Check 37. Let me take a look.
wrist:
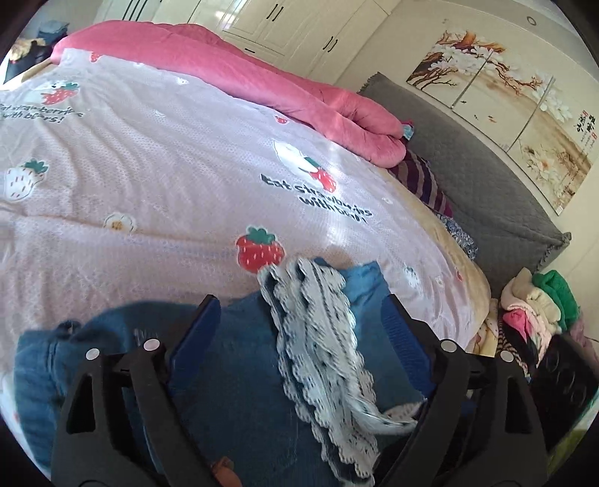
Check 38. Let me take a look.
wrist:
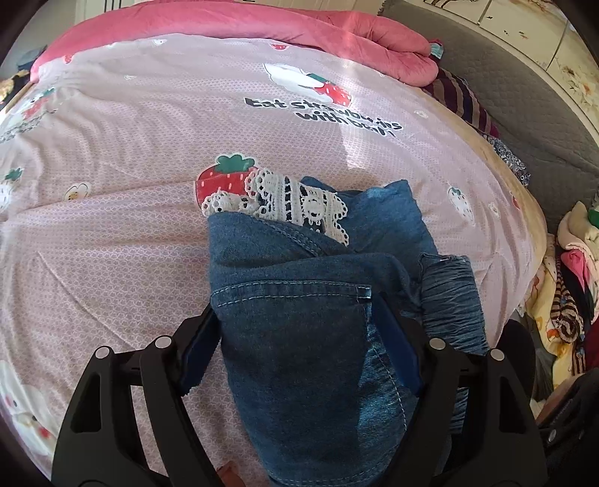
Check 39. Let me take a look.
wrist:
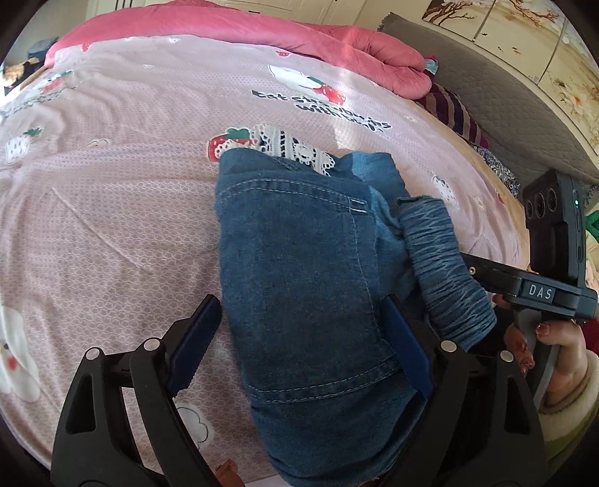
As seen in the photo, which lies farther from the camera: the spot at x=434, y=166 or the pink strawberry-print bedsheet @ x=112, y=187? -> the spot at x=434, y=166
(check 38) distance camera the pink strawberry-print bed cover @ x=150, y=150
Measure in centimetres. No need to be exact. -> 17 cm
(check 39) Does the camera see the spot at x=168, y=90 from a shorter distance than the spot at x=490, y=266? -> no
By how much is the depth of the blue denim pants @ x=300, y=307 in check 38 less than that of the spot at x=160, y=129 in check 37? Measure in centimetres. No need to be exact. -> 18 cm
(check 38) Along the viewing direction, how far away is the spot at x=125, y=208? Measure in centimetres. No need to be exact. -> 14 cm
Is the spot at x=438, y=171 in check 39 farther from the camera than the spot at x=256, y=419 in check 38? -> yes
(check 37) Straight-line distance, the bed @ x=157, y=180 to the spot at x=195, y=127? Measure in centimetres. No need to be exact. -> 16 cm
